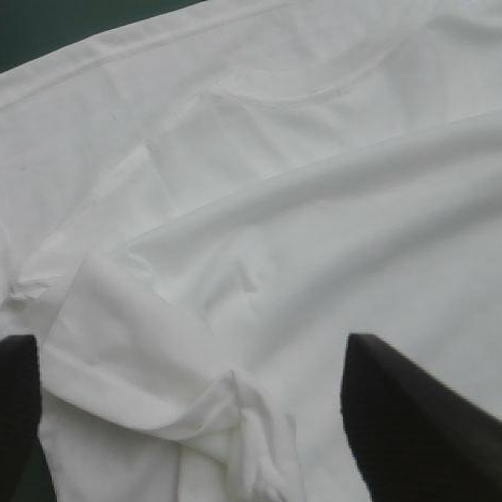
how far do I still have to push forward to be even with the bunched sleeve at x=216, y=413
(in millimetres)
141 mm.
How far left/right must the TCP travel to sit in line with the bunched sleeve at x=216, y=413 (millimetres)?
Right 14 mm.
